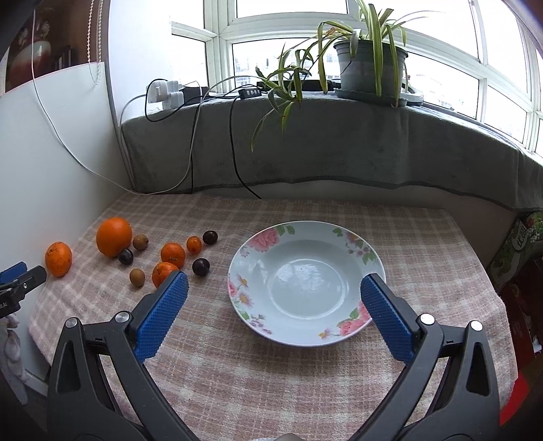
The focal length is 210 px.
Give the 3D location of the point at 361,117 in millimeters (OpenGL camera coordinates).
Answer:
(151, 167, -307)

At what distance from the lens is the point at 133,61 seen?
378 mm

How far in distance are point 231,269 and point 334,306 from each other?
0.409ft

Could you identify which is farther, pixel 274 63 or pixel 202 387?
pixel 274 63

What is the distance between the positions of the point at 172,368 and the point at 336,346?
0.562 feet

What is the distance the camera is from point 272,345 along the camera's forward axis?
18.2 cm

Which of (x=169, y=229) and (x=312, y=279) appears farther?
(x=169, y=229)

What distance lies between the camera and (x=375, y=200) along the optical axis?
15.12 inches

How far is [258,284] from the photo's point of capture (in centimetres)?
23.6

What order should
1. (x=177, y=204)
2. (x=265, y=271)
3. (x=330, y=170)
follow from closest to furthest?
1. (x=265, y=271)
2. (x=330, y=170)
3. (x=177, y=204)

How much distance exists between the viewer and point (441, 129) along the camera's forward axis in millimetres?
275

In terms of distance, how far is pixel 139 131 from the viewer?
40.3 cm

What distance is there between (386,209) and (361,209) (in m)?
0.054

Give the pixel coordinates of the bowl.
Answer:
(305, 254)

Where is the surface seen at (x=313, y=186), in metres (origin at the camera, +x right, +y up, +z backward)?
(0.080, 0.056, -0.406)

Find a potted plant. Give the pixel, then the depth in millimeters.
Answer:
(370, 64), 258 millimeters

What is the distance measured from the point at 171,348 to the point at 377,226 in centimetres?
35.3

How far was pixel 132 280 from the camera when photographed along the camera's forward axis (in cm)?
23.8

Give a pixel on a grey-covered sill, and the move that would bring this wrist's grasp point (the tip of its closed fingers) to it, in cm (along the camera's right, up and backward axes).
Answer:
(322,149), offset (9.0, 15.5, -23.2)

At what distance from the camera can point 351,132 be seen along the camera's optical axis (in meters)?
0.326

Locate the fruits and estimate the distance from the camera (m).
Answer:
(173, 254), 0.262 m
